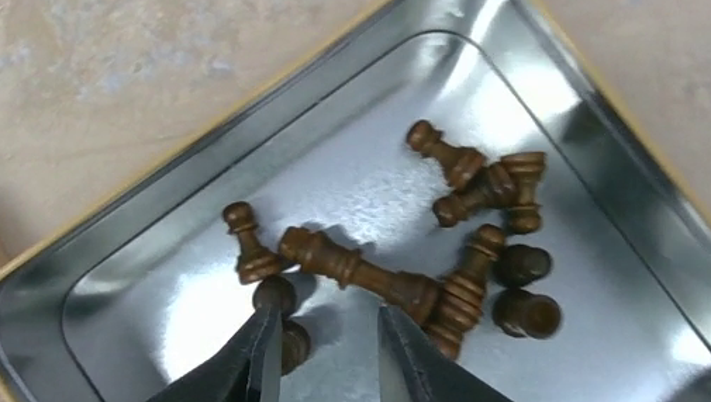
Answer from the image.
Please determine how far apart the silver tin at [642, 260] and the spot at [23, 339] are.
0.204 metres
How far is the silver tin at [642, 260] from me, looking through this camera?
0.215 metres
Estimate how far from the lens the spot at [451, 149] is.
0.209 metres
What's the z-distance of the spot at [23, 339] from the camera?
0.176 metres
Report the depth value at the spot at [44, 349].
0.188 metres
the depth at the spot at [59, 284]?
0.198 metres
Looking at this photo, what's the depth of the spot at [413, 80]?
0.224 metres
